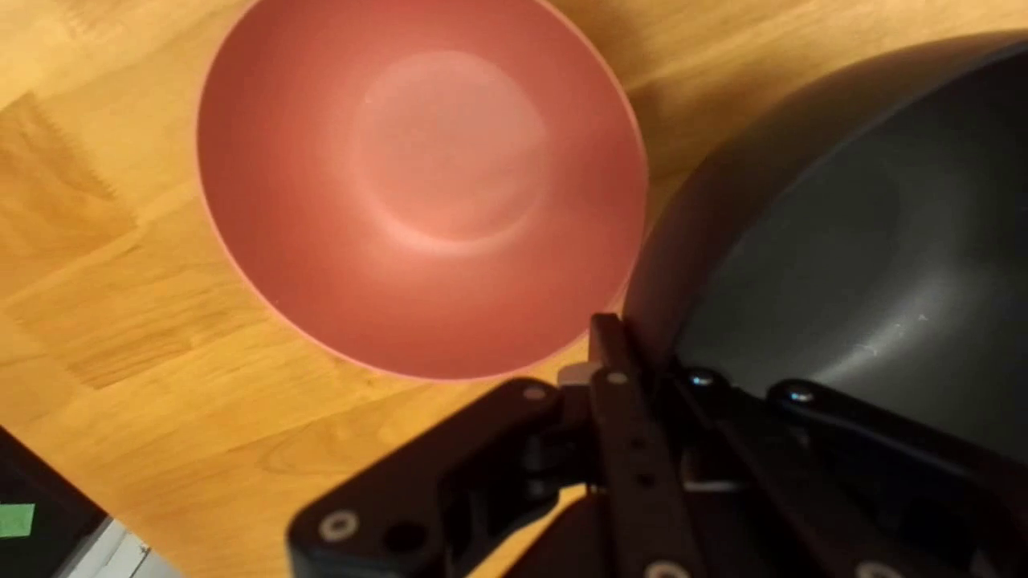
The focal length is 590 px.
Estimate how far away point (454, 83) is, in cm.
25.5
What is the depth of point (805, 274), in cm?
19.1
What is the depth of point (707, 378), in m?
0.127
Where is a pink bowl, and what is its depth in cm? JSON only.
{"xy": [422, 157], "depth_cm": 27.4}
